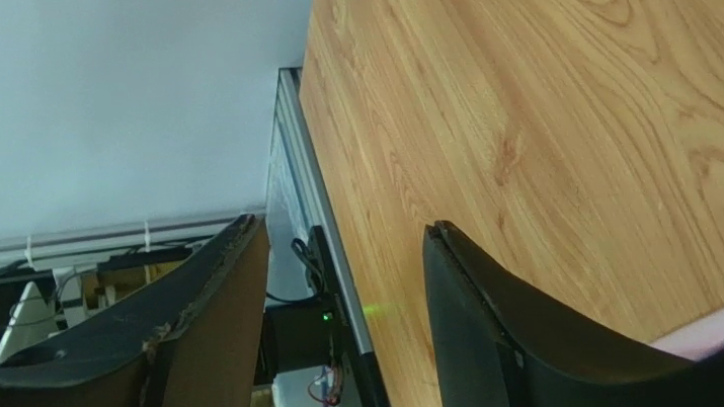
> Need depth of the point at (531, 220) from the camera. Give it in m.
0.292 m.
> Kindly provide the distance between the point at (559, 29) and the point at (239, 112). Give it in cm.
Around 60.9 cm.
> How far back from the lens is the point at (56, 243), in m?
I'd say 0.911 m.
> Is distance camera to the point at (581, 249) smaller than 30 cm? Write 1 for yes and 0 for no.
1
